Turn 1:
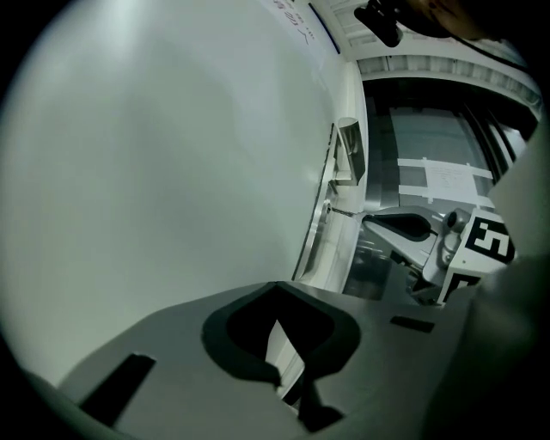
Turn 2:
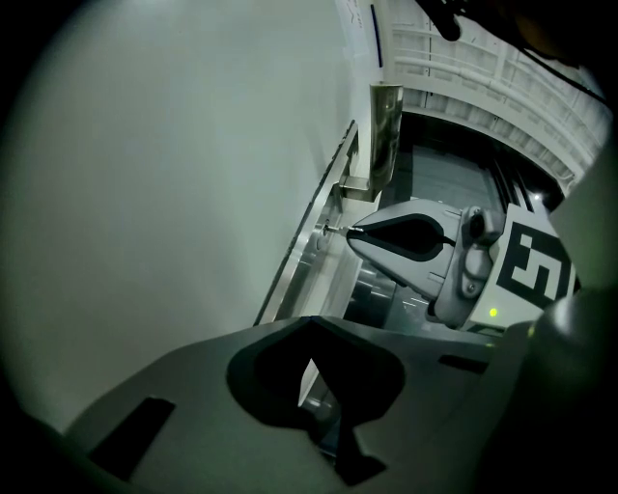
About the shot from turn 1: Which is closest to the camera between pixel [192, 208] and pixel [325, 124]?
pixel [192, 208]
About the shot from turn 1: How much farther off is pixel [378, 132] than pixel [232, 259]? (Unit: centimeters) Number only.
46.9
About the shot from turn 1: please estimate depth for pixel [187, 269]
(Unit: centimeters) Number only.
8.1
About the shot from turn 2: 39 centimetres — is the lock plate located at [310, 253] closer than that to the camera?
yep
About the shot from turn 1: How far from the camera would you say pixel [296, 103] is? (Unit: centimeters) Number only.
14.2
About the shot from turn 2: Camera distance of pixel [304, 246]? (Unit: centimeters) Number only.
14.0
